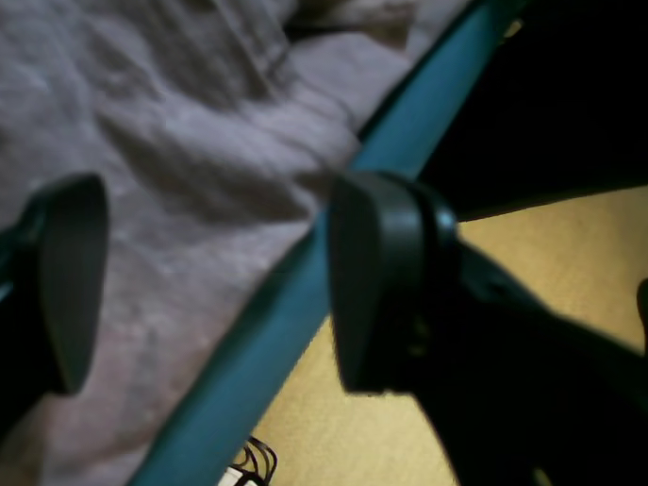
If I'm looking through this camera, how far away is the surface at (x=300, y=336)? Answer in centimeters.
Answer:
19.3
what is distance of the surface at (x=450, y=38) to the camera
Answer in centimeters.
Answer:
23.8
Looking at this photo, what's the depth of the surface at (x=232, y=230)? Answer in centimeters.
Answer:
17.3
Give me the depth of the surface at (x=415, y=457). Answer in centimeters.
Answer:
108.7
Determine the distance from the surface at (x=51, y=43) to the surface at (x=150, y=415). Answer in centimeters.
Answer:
11.8
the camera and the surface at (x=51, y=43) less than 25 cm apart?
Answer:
yes
